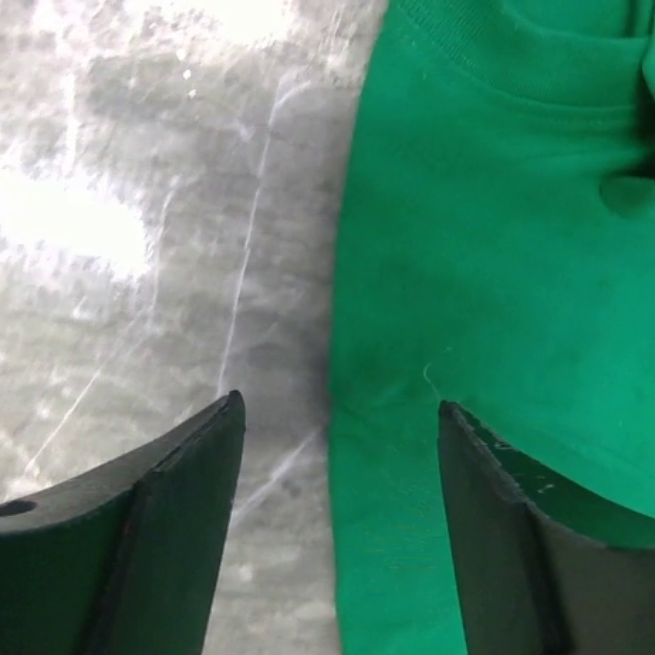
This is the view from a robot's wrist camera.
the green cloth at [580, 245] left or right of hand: right
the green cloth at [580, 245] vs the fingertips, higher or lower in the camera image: higher
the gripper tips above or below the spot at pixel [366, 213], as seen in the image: below
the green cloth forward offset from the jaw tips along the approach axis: 5.3 cm
